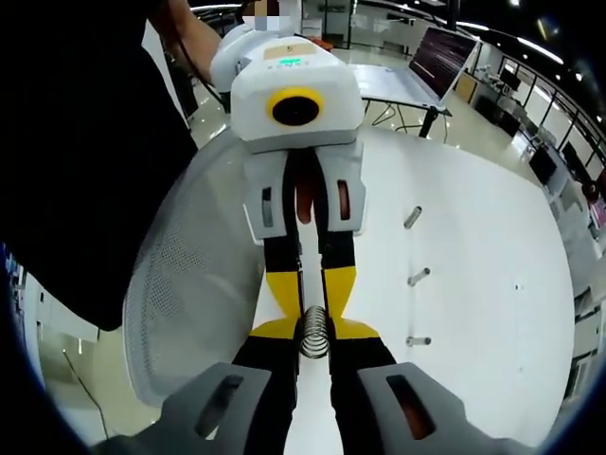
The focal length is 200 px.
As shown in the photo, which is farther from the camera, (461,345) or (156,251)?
(461,345)

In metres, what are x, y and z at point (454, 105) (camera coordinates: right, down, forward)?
(2.787, -2.457, 2.582)

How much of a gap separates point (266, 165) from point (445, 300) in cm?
35.9

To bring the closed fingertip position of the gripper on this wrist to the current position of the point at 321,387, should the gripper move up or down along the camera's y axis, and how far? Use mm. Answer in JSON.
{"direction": "down", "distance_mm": 168}

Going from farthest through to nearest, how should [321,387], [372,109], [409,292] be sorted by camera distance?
[372,109] > [409,292] > [321,387]

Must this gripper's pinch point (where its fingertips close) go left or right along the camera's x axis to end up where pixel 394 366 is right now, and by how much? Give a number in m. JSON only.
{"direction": "right", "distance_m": 0.026}

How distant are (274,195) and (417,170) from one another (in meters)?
0.46

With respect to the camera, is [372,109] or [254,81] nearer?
[254,81]

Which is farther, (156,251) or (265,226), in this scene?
(156,251)

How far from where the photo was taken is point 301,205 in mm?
163

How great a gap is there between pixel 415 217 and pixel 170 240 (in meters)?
0.39

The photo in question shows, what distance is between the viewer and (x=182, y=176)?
0.765ft

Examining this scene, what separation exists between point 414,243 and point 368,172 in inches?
7.73

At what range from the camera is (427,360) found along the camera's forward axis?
0.24 m

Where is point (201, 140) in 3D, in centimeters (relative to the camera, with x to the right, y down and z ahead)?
(-121.6, -100.4, 181.6)

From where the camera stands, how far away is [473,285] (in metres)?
0.30

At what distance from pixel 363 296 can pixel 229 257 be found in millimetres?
234

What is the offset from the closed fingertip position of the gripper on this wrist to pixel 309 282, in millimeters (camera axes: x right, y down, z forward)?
(-7, 21, 190)

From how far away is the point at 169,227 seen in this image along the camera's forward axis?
22.0cm

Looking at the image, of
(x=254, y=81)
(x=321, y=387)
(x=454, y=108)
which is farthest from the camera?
(x=454, y=108)

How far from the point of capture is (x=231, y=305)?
0.32 m

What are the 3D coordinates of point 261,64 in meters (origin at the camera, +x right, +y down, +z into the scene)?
(-0.024, -0.081, 0.070)

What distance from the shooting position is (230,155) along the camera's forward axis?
11.93 inches

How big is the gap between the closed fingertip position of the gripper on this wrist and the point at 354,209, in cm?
8.0

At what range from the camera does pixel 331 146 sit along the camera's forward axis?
5.02 inches

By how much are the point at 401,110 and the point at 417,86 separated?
220.7 centimetres

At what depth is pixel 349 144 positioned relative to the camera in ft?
0.41
